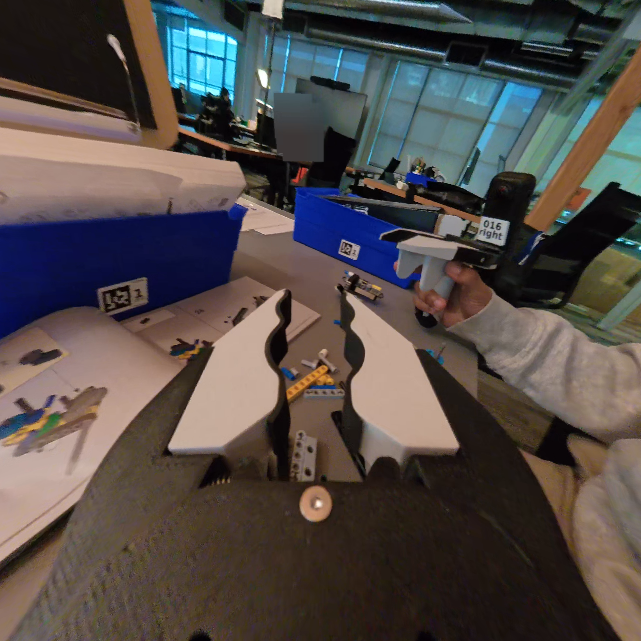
Say the depth of the grey table at [298, 266]. Answer in a sentence.
=> The camera is separated from the grey table at [298, 266] by 47 centimeters.
The yellow beam at [306, 382] is how far from the camera? Answer in a sentence.
=> In this image, the depth of the yellow beam at [306, 382] is roughly 24 centimeters.
how far apart the grey table at [298, 266] and the blue-grey beam at [324, 392]
Answer in a sentence.
=> distance from the grey table at [298, 266] to the blue-grey beam at [324, 392] is roughly 28 centimeters
